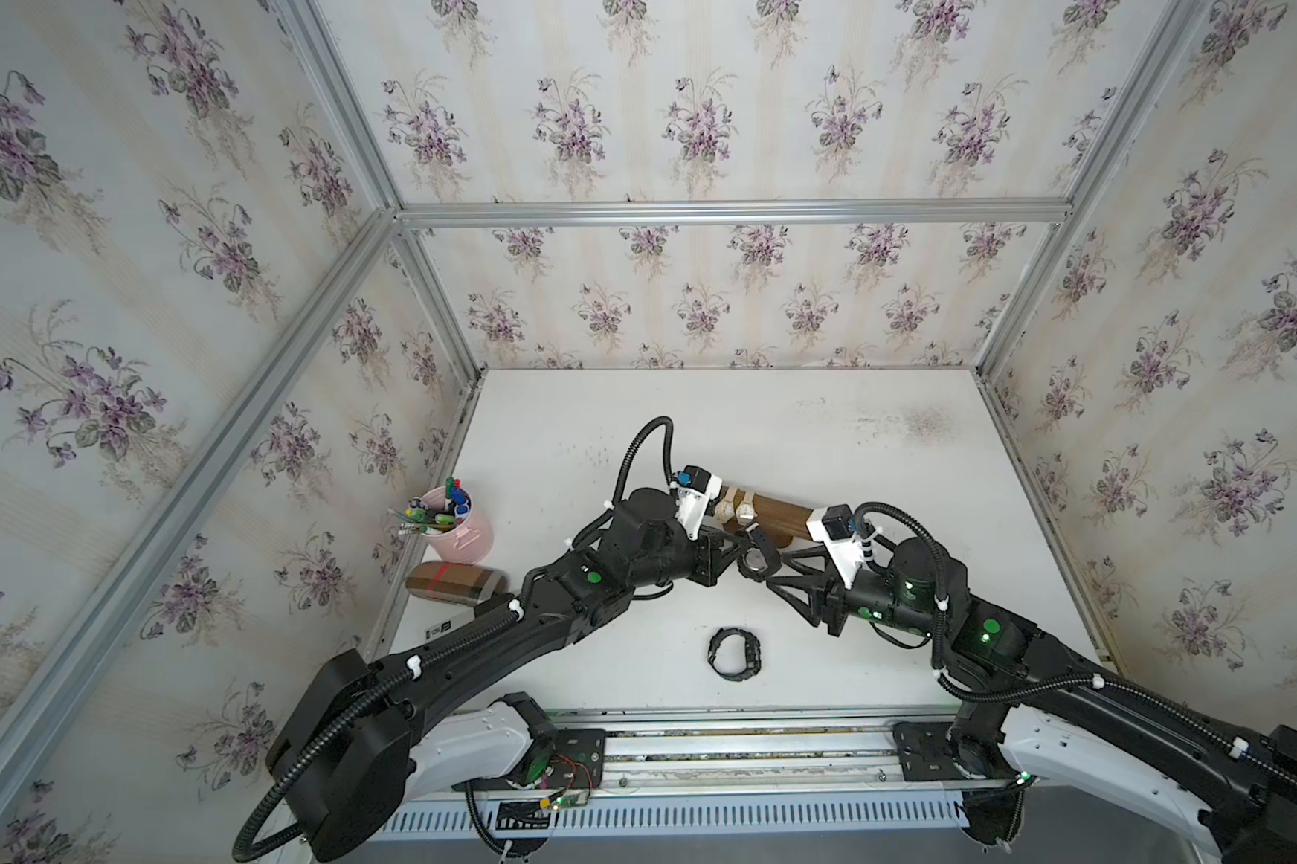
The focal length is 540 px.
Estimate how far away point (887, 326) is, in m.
1.186
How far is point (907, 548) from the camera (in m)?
0.571
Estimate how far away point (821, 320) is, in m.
1.178
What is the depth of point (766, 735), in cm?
76.7
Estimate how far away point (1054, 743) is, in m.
0.590
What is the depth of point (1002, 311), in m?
1.157
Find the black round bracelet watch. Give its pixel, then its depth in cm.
(752, 664), 78.3 cm
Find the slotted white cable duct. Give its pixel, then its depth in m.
(386, 814), 0.434 m
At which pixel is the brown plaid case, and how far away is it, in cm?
(452, 582), 86.6 cm
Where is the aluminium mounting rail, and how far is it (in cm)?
(827, 751), 75.4 cm
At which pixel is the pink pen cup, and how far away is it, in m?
(446, 516), 0.842 m
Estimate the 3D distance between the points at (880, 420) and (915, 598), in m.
0.620
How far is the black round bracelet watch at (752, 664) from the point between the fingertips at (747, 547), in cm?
17.5
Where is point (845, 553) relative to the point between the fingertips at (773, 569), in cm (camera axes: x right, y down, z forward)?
7.5, -4.0, -7.9
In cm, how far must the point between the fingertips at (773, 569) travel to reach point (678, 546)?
12.8
